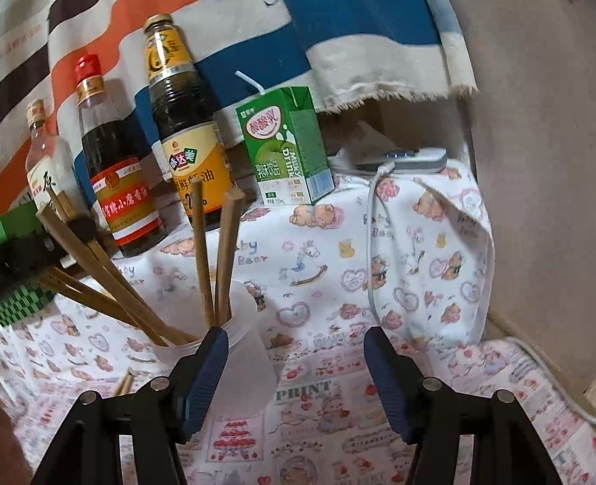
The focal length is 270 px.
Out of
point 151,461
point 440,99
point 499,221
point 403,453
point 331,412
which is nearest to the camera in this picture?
point 151,461

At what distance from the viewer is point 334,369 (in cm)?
23.4

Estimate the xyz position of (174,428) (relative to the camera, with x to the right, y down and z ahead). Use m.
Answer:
(-0.035, 0.051, 0.055)

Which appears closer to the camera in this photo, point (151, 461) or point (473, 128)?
point (151, 461)

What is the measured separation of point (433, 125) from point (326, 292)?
0.753 feet

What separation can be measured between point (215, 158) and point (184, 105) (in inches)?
2.42

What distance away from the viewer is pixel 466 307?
291 millimetres

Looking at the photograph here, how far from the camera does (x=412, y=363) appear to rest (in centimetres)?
8.2

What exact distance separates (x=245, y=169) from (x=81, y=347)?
1.127 ft

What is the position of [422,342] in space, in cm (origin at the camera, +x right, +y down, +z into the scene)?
(14.6, 11.5, 27.2)

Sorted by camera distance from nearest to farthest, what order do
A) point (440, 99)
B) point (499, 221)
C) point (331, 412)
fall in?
point (331, 412) → point (499, 221) → point (440, 99)

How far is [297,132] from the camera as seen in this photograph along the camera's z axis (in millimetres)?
211

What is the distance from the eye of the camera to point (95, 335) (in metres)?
0.255

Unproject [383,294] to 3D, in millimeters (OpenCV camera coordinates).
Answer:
(95, 56, 278)

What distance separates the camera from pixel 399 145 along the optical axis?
12.73 inches

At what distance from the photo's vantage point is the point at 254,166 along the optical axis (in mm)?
257

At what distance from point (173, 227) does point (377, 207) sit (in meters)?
0.240

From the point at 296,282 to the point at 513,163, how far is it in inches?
9.40

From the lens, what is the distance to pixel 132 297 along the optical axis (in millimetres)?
163

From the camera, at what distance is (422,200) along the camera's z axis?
0.775 feet

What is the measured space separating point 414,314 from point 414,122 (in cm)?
23.3

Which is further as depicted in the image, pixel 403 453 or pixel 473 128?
pixel 473 128
